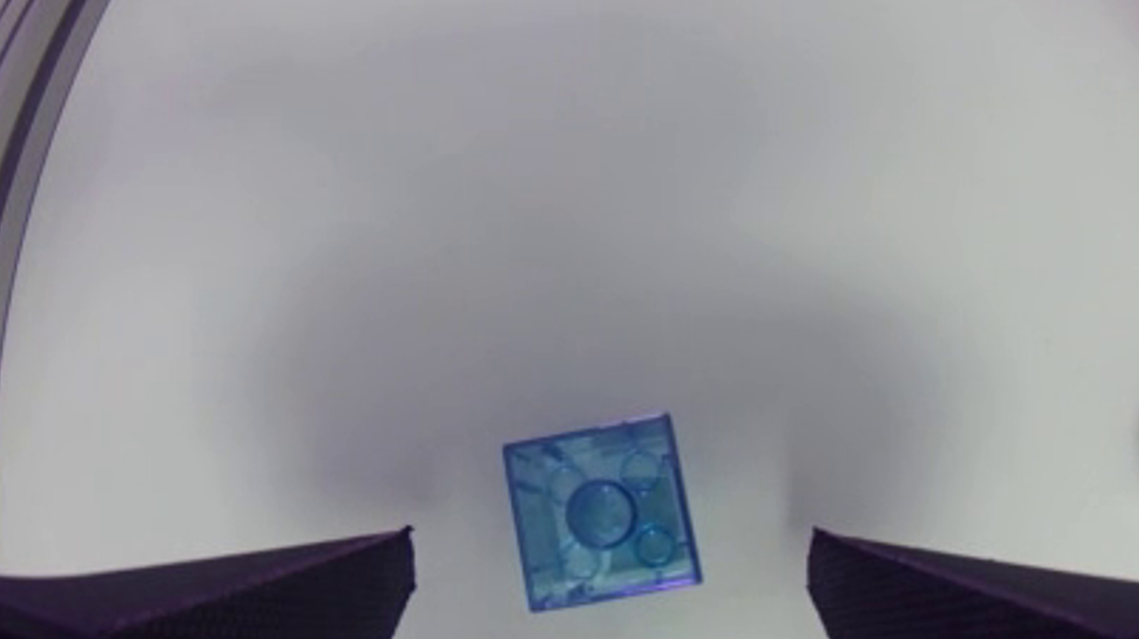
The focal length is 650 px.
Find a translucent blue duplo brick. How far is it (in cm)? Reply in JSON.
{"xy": [603, 526], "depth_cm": 11.6}
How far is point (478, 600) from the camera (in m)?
0.134
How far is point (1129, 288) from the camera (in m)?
0.137
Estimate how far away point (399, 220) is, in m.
0.156
